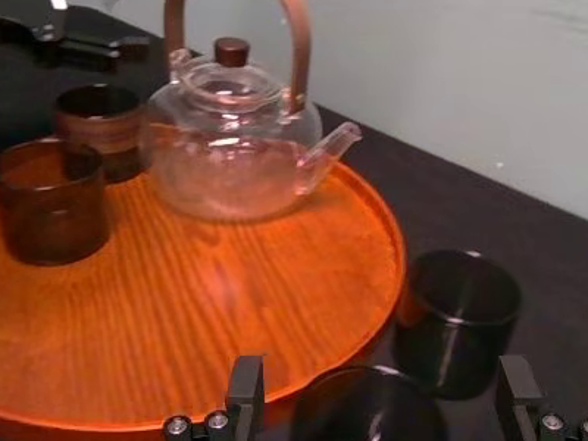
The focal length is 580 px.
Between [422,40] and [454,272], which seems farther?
[422,40]

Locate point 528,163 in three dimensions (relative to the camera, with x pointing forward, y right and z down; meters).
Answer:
(0.525, 0.221, -0.053)

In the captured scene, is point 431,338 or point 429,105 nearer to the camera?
point 431,338

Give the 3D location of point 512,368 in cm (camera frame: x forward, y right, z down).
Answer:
(16.4, 6.4, 4.3)

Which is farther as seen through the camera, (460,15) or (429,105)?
(429,105)

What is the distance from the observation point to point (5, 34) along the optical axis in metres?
0.414

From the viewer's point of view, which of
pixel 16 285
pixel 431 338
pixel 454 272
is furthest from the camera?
pixel 16 285

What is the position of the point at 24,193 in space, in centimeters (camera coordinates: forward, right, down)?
(36.2, -15.9, -1.7)

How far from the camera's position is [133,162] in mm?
479

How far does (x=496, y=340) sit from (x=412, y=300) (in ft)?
0.161

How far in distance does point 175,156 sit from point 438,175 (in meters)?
0.250

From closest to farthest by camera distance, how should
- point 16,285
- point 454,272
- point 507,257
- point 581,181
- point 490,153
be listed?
point 454,272 → point 16,285 → point 507,257 → point 581,181 → point 490,153

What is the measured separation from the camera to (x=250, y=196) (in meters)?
0.428

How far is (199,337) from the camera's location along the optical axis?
34.8cm

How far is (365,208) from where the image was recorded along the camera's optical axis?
1.561ft

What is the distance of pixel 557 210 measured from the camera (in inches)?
19.69

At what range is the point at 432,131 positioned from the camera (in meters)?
0.583

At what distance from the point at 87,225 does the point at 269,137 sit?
0.443 ft

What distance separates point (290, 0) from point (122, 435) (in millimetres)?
273

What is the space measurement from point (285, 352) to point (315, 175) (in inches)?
5.70

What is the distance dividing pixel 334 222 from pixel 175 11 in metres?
0.202

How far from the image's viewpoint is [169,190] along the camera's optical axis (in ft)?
1.436

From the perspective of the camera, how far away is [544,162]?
51.3 centimetres
